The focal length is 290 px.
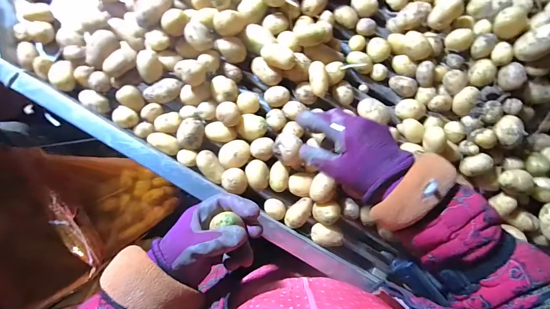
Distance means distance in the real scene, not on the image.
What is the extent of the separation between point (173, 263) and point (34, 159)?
48.6 centimetres

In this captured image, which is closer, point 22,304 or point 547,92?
point 547,92

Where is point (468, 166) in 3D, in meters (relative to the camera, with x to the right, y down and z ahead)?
(0.292, 0.018, 0.427)

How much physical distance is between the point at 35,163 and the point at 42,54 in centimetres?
24.1

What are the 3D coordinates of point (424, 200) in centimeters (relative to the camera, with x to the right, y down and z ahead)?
(14.3, 4.4, 27.4)

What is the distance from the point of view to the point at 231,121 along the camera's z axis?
435mm

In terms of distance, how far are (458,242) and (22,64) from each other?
61.4cm

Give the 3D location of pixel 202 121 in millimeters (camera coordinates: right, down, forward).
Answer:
(-110, -51, 450)

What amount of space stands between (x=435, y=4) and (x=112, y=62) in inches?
19.54

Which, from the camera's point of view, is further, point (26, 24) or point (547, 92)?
point (26, 24)

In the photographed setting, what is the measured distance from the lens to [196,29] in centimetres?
43.0

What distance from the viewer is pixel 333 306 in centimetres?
25.3

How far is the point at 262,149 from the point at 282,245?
13.9 centimetres

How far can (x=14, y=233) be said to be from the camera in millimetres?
804

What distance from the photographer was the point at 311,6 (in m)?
0.463

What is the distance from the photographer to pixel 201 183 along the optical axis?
0.409 m

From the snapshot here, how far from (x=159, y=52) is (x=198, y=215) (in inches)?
10.91

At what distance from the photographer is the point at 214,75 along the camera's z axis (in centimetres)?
45.1

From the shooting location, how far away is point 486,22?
1.391ft

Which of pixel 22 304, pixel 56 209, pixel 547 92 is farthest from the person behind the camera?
pixel 22 304

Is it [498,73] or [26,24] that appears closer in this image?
[498,73]

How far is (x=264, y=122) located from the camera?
17.47 inches

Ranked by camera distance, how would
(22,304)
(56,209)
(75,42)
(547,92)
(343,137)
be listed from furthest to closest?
(22,304) → (56,209) → (75,42) → (547,92) → (343,137)
